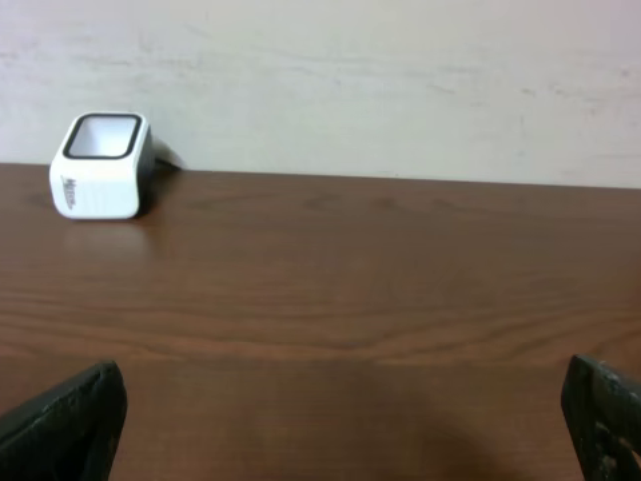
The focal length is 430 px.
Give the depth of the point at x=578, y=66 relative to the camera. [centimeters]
52.2 cm
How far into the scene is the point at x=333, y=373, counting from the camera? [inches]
12.2 in
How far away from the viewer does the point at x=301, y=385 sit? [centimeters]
30.1 cm
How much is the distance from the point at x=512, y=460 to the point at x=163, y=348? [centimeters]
24.9 cm
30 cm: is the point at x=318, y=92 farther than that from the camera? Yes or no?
Yes
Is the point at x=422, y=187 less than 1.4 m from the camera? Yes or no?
Yes
